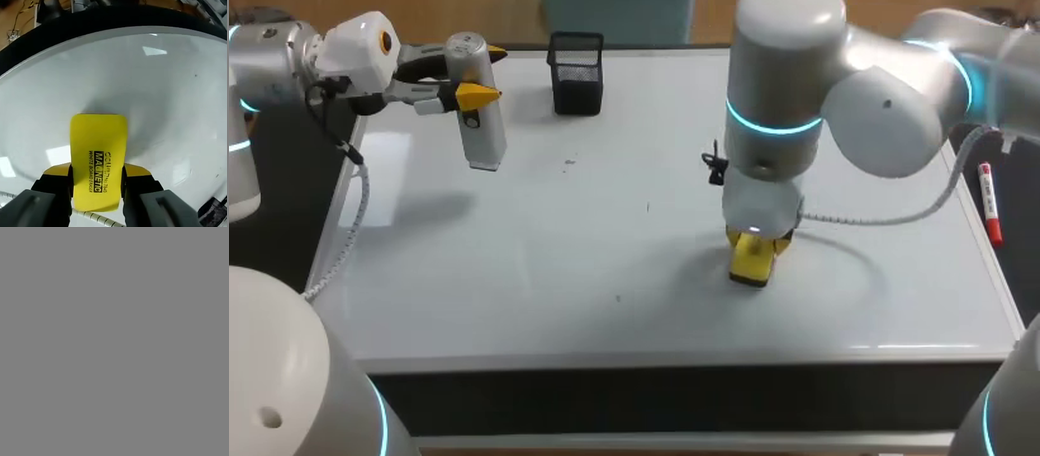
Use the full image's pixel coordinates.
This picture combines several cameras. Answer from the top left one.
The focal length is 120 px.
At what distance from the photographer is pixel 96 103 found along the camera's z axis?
129 mm

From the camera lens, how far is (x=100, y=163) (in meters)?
0.09

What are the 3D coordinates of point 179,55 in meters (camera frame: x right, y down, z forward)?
(0.106, -0.089, 0.142)

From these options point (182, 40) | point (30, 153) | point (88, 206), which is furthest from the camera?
point (182, 40)

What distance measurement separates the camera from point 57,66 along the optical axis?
0.404 feet

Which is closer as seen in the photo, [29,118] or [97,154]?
[97,154]

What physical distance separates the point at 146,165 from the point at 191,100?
0.377 ft

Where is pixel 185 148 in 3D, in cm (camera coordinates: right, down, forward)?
(11.1, 5.1, 14.5)

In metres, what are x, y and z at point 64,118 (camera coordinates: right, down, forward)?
(-0.057, 0.005, 0.126)

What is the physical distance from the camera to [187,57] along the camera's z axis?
14.4cm

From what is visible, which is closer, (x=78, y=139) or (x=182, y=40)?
(x=78, y=139)

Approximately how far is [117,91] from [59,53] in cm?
9.1

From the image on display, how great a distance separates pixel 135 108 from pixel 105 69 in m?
0.06

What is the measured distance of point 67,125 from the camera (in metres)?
0.13

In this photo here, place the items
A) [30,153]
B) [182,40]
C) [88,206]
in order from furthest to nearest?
[182,40] → [30,153] → [88,206]

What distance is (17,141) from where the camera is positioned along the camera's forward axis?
0.385ft

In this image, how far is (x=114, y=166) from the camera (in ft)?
0.29

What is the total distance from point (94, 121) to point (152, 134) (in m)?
0.08

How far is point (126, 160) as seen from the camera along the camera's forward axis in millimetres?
135

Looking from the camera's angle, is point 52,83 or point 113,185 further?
point 52,83

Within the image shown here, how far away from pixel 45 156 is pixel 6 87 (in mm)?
123

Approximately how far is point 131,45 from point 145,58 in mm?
25

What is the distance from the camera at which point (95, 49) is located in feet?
0.42
